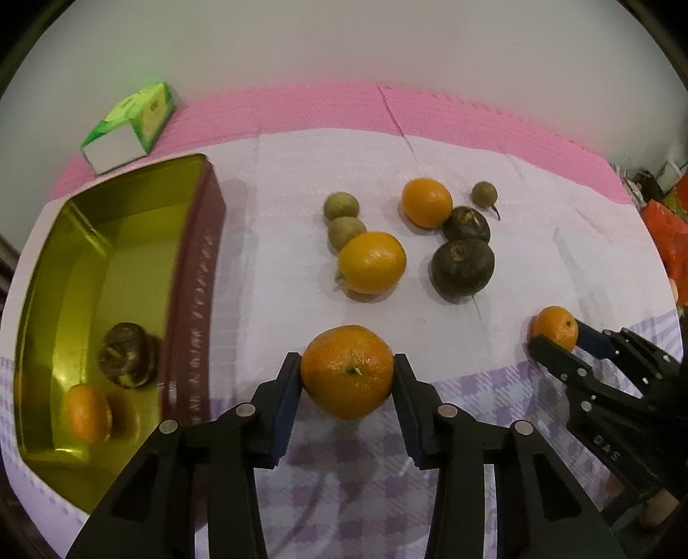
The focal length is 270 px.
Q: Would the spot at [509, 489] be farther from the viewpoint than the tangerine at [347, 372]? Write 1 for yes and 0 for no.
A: 0
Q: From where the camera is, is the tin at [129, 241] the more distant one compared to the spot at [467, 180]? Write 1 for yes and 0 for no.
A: 0
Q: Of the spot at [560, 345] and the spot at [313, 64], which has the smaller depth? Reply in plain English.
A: Looking at the spot at [560, 345] and the spot at [313, 64], what sits nearer the lens is the spot at [560, 345].
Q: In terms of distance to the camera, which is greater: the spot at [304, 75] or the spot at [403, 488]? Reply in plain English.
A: In this photo, of the spot at [304, 75] and the spot at [403, 488], the more distant one is the spot at [304, 75].
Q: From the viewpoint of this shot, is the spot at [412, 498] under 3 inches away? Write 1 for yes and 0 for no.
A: 0
